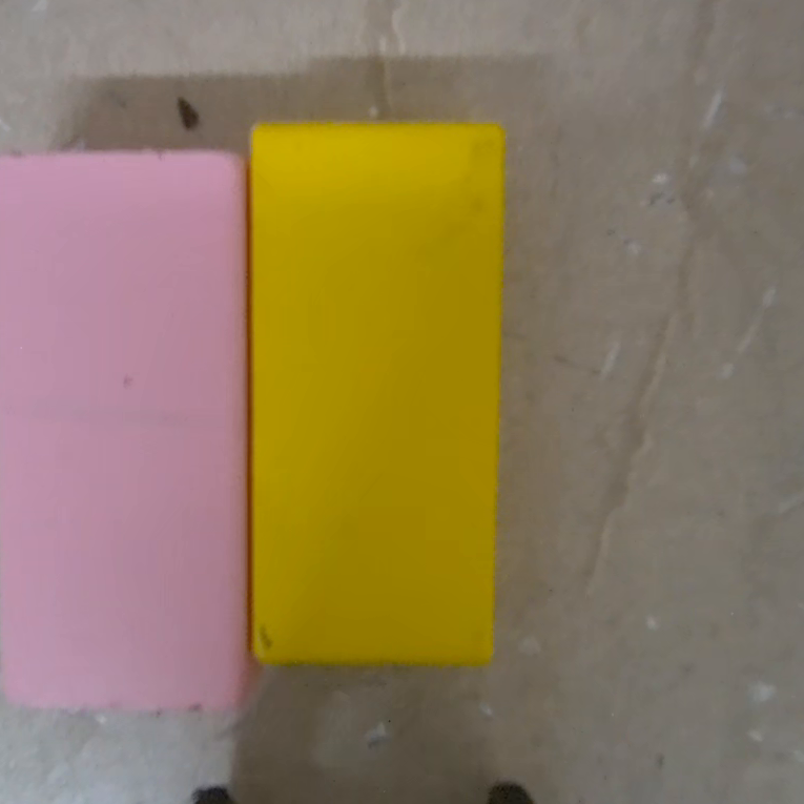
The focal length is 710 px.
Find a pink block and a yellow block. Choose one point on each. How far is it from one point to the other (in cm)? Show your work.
Pink block: pixel (117, 235), depth ≈ 8.0 cm
Yellow block: pixel (375, 201), depth ≈ 7.9 cm
Offset in the image plane ≈ 2.9 cm
Depth offset = 8.0 − 7.9 = 0.1 cm
Straight-line distance = √(offset in the image plane² + depth offset²) = √(2.9² + 0.1²) = 2.9 cm
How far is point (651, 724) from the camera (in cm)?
9.7
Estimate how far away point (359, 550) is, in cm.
8.2
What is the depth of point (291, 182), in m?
0.080
